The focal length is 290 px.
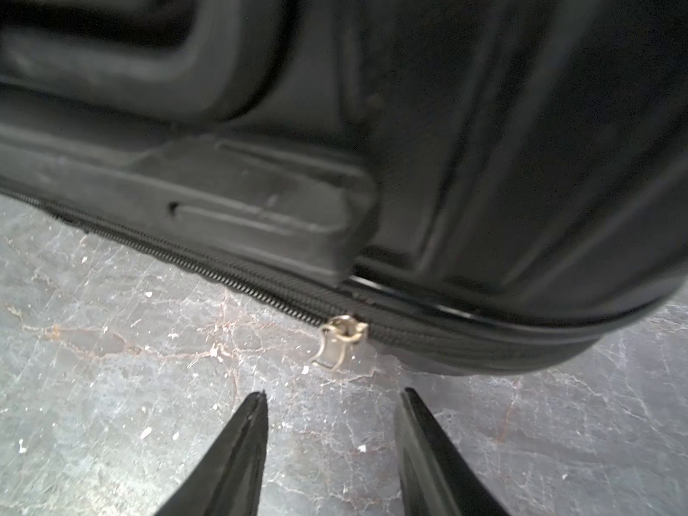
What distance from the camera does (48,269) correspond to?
230 millimetres

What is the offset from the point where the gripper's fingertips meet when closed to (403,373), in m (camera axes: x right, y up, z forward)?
(0.042, -0.021, 0.095)

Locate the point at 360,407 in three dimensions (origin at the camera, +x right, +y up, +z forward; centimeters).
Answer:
(0.9, -8.6, 18.2)

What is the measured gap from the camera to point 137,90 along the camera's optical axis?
0.059m

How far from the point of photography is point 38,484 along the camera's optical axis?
0.538ft

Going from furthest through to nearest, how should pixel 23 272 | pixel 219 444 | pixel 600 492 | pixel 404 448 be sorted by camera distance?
pixel 23 272 → pixel 600 492 → pixel 404 448 → pixel 219 444

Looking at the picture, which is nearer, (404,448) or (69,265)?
(404,448)

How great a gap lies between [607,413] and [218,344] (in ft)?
0.814

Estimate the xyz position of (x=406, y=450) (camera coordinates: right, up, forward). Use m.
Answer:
(0.020, -0.057, 0.094)

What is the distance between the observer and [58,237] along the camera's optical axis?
24.5 cm

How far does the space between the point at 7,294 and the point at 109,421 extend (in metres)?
0.144

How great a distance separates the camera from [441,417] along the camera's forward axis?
0.180m

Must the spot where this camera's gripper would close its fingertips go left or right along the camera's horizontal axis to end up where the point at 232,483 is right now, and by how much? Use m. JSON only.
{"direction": "left", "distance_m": 0.023}

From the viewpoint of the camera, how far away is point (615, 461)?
0.170 m

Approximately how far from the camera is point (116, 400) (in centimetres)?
18.5

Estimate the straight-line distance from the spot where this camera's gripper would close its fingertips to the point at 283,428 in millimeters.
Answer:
100

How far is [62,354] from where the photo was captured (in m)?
0.198

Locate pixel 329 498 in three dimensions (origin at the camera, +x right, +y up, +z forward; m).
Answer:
(-0.009, -0.123, 0.161)

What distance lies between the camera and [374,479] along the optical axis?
0.542 feet

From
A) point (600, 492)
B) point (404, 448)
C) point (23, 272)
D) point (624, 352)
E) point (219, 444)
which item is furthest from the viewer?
point (23, 272)

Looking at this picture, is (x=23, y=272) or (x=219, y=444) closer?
(x=219, y=444)

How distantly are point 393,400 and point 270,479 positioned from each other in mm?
82

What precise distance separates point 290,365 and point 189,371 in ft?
0.224

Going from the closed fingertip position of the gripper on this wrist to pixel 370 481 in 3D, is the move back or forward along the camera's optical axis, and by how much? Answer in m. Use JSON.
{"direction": "forward", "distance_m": 0.068}

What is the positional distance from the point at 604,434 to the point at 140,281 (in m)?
0.326
